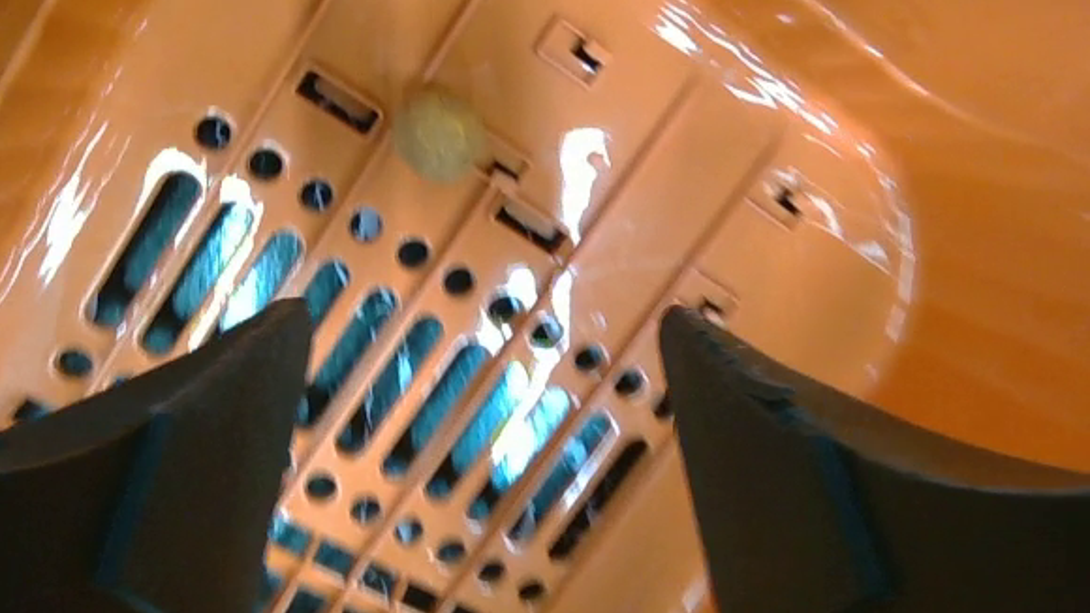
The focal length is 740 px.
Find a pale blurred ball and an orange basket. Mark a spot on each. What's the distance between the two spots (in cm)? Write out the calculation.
Pale blurred ball: pixel (438, 134), depth ≈ 19.6 cm
Orange basket: pixel (794, 0), depth ≈ 19.4 cm
Offset in the image plane ≈ 10.1 cm
Depth offset = 19.6 - 19.4 = 0.2 cm
Straight-line distance = √(offset in the image plane² + depth offset²) = √(10.1² + 0.2²) = 10.1 cm
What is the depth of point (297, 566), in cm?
23.0
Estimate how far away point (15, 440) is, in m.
0.078
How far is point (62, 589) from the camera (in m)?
0.066
